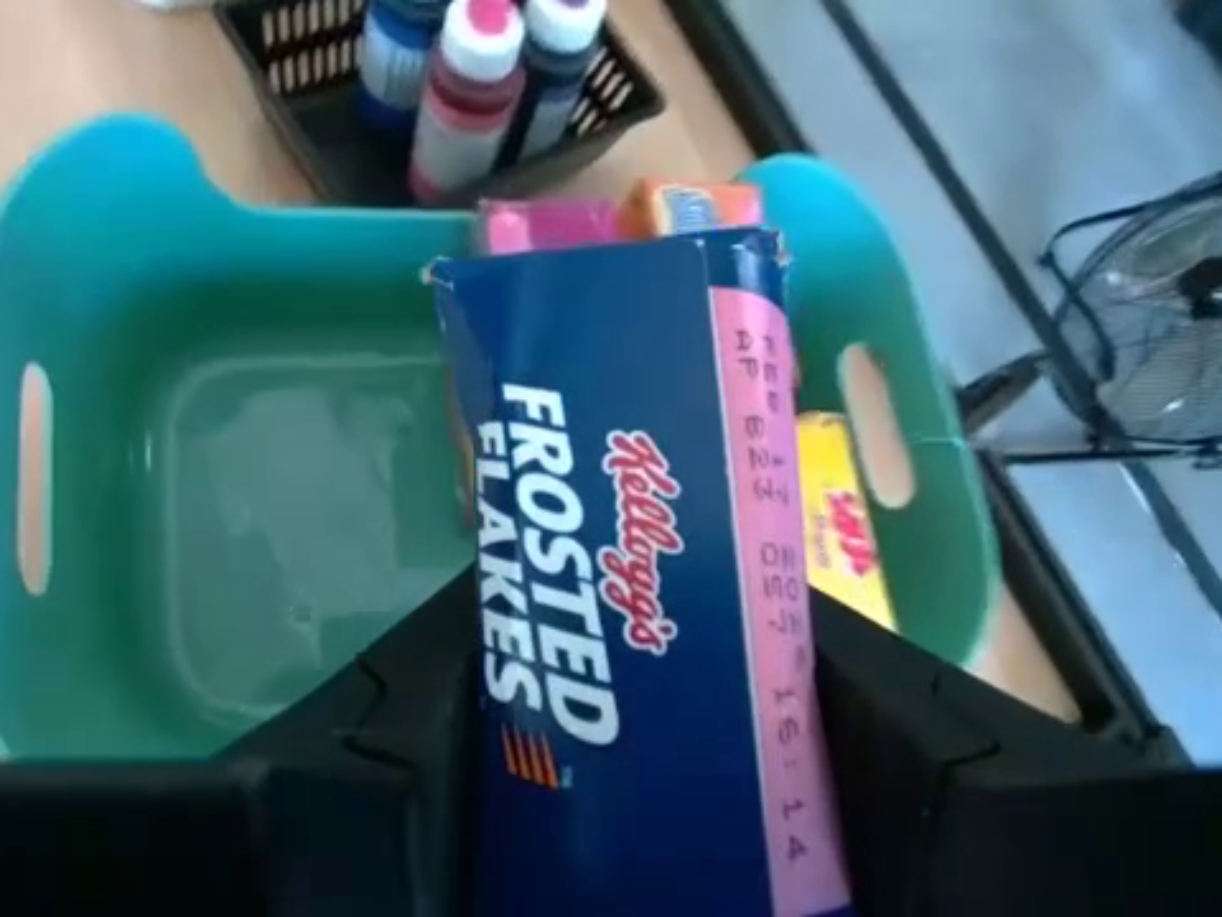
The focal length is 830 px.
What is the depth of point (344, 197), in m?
0.356
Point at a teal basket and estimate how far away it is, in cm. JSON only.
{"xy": [240, 510], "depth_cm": 30.6}
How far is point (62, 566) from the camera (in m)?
0.225
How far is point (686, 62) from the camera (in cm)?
44.4
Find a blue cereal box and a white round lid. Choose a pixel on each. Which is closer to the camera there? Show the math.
Blue cereal box: at (653, 813), depth ≈ 6.9 cm
White round lid: at (484, 47), depth ≈ 28.5 cm
Depths: 6.9 < 28.5
Closer: blue cereal box
